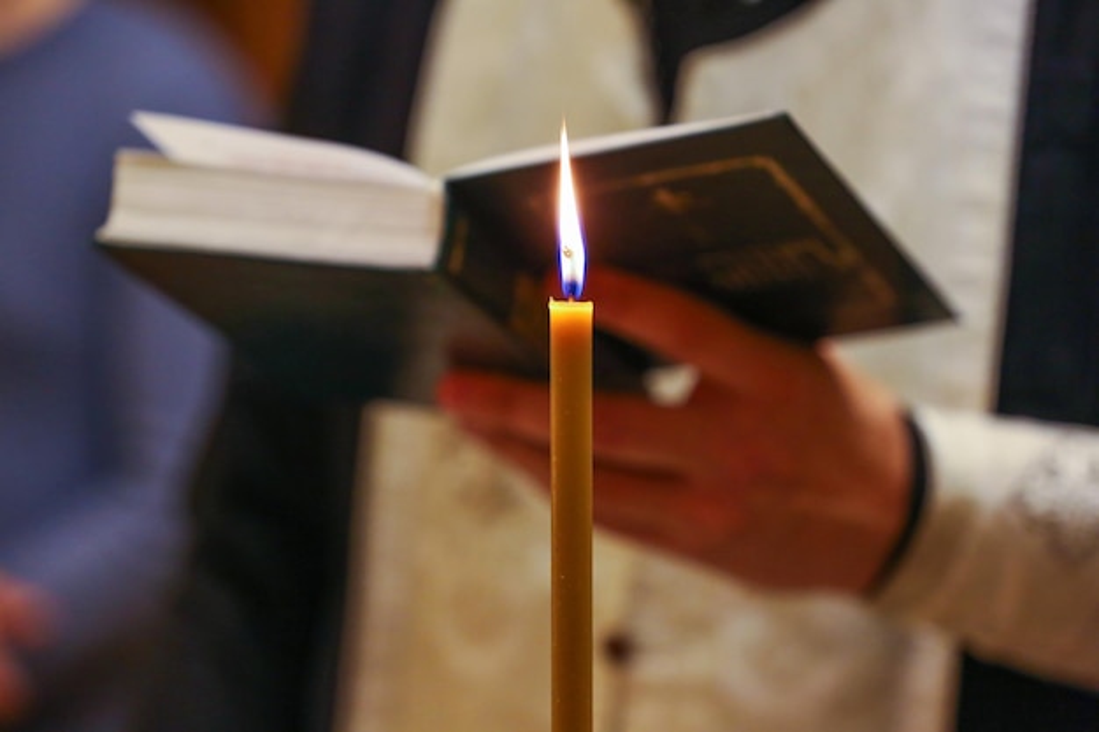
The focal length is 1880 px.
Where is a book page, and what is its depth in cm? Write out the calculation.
Pixel: (271, 151)
Edge pixels: (134, 123), (429, 179)
Size in pixels = sqrt((429 - 134)^2 + (179 - 123)^2) = 300 px
Actual size: about 9.5 cm
Distance = focal length * actual size / size in pixels = 1880 * 9.5 / 300 = 59.5 cm
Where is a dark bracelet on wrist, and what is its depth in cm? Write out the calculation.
Pixel: (912, 504)
Edge pixels: (871, 594), (919, 425)
Size in pixels = sqrt((919 - 871)^2 + (594 - 425)^2) = 176 px
Actual size: about 6.5 cm
Distance = focal length * actual size / size in pixels = 1880 * 6.5 / 176 = 69.4 cm
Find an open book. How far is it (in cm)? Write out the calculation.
Pixel: (492, 246)
Edge pixels: (106, 246), (892, 246)
Size in pixels = 892 - 106 = 786 px
Actual size: about 25.1 cm
Distance = focal length * actual size / size in pixels = 1880 * 25.1 / 786 = 60.0 cm
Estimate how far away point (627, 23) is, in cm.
90.2
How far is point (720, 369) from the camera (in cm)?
65.5
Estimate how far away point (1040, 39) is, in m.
0.76
